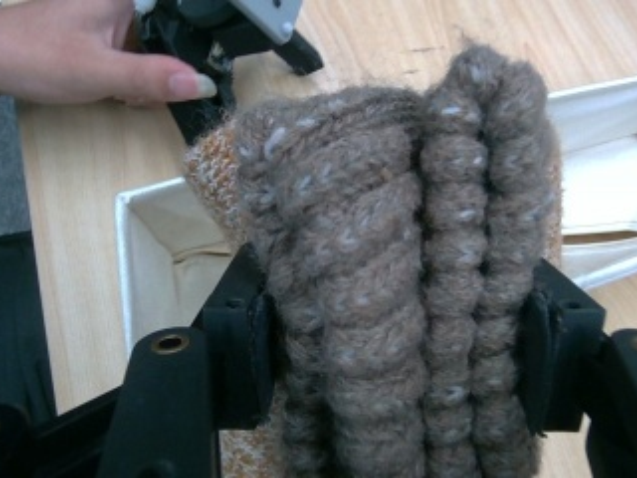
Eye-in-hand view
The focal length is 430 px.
Let me know the depth of the folded brown knit at pixel (401,247). In inches, please. Answer: 2.8 inches.
Could you work out the distance between the point at (604,439) and the folded brown knit at pixel (401,247)? In inches, please. Answer: 1.7 inches.
What is the direct line distance between the point at (98,369) and the point at (626,52)? In inches, please. Answer: 19.9 inches.
the point at (626,52) or the point at (98,369) nearer to camera Answer: The point at (98,369).
